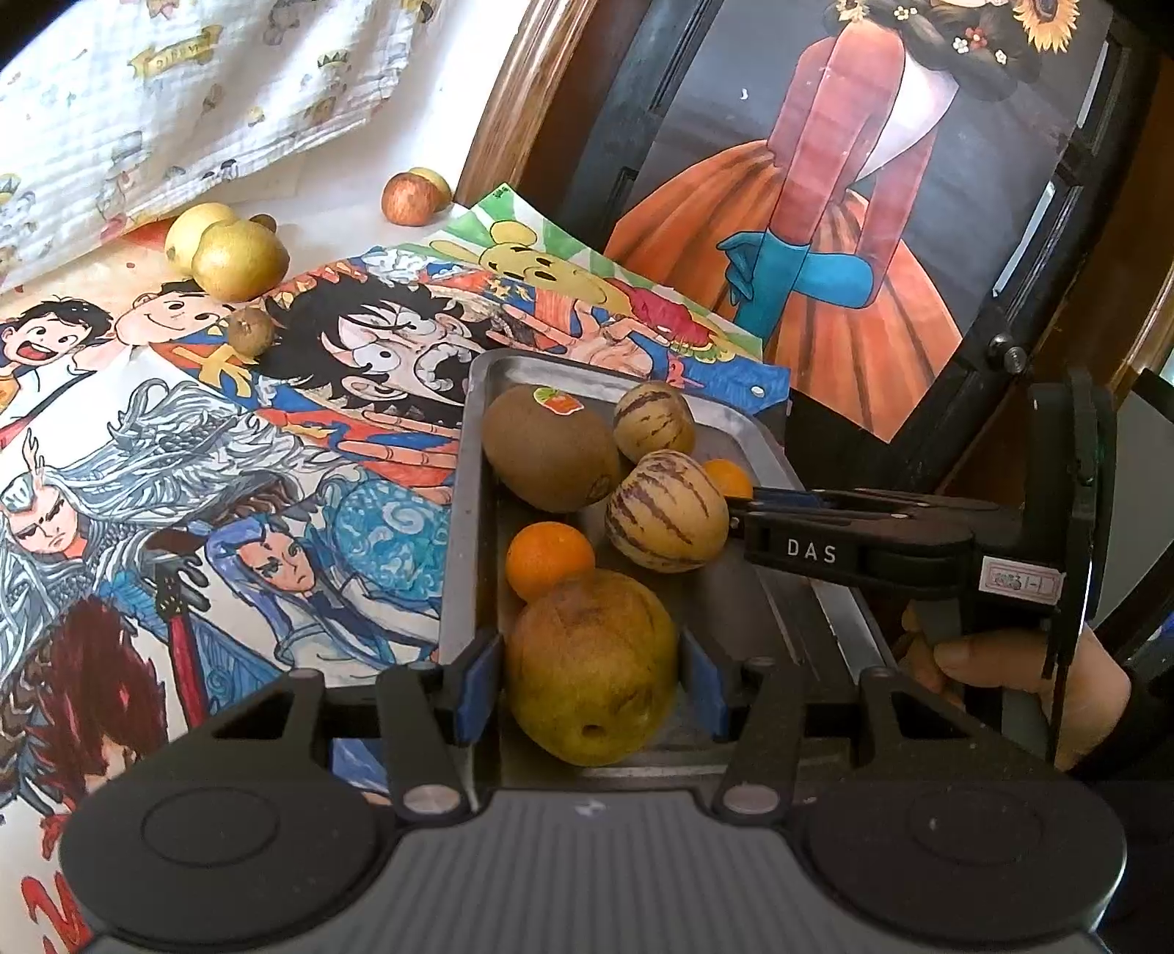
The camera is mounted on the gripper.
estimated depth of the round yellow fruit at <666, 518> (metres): 0.21
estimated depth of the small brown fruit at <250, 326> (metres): 0.23
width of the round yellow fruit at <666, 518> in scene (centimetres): 5
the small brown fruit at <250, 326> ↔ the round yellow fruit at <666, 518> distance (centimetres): 23
